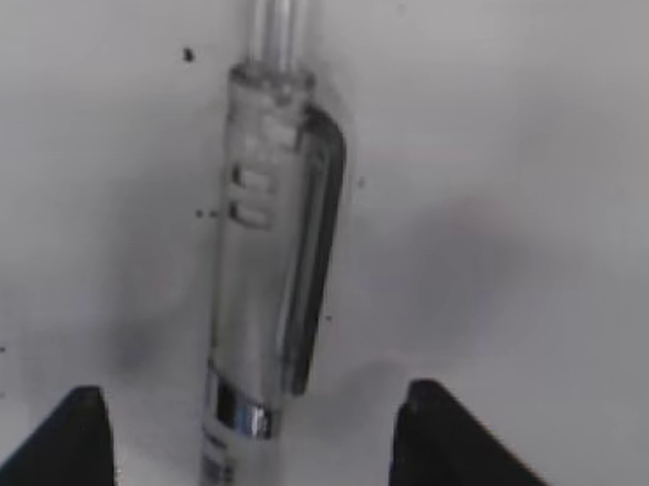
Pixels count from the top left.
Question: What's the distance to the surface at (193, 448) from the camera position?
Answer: 133 mm

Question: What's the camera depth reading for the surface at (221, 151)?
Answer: 114 mm

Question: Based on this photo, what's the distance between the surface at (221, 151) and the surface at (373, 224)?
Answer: 23 mm

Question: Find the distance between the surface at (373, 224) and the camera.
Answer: 119 mm

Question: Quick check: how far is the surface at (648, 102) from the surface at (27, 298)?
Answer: 88 mm

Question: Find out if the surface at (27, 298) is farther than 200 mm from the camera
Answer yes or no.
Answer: no

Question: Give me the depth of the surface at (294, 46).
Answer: 105 mm

